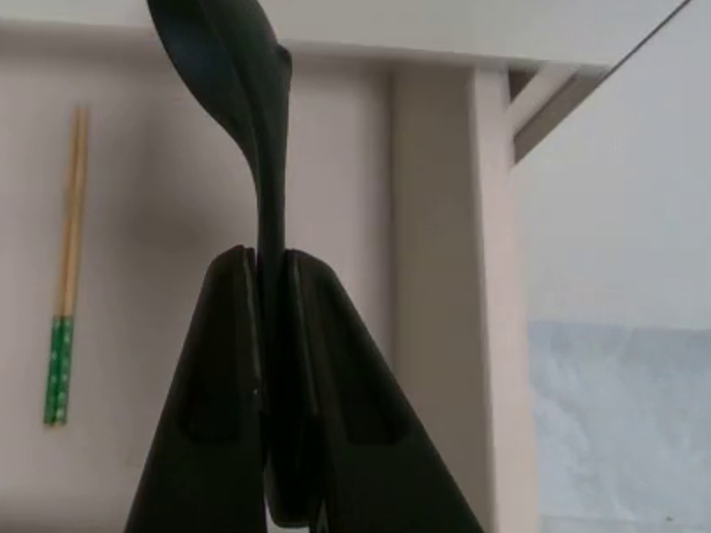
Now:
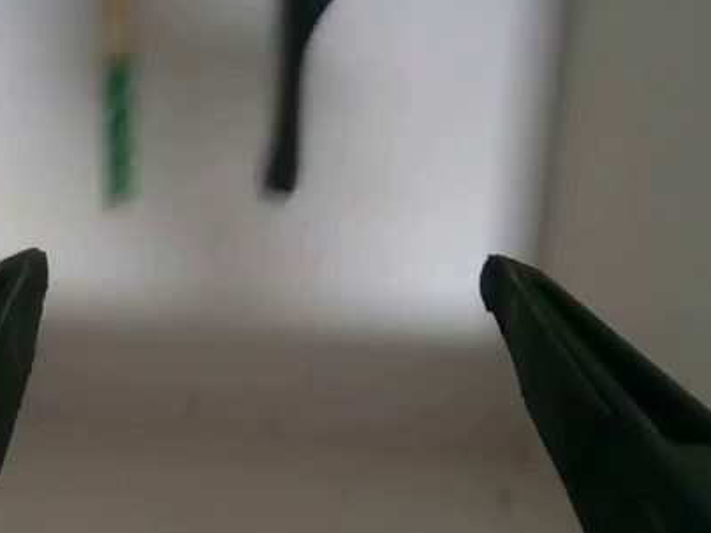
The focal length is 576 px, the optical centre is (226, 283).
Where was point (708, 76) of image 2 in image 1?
[449, 342]
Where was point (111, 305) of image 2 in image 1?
[39, 514]
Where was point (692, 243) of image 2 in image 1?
[457, 458]
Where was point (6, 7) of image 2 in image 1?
out of view
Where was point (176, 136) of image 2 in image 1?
[105, 373]
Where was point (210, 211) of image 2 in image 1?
[128, 434]
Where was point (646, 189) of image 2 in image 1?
[435, 418]
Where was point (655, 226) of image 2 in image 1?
[441, 445]
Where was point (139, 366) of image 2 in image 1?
out of view
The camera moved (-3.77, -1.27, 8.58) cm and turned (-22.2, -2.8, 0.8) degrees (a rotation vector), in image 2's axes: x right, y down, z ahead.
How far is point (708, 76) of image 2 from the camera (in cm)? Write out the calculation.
Same point in image 1: (449, 342)
Lens distortion: small
Corrected for the turn = (449, 342) rotated by (22.2, 2.8, -0.8) degrees = (491, 109)
Parallax in x = 491 - 708 = -217 px
Pixels from centre = 491 - 226 = 265 px
Depth = (focal length * move right - pixels from centre * move ahead) / parallax = (576 * (-3.77) - 265 * 8.58) / (-217) = (-2171.52 - 2273.7) / (-217) = -4445.22 / (-217) = 20.5 cm
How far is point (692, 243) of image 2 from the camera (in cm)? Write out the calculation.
Same point in image 1: (457, 458)
Lens distortion: small
Corrected for the turn = (457, 458) rotated by (22.2, 2.8, -0.8) degrees = (482, 227)
Parallax in x = 482 - 692 = -210 px
Pixels from centre = 482 - 226 = 256 px
Depth = (focal length * move right - pixels from centre * move ahead) / parallax = (576 * (-3.77) - 256 * 8.58) / (-210) = (-2171.52 - 2196.48) / (-210) = -4368 / (-210) = 20.8 cm
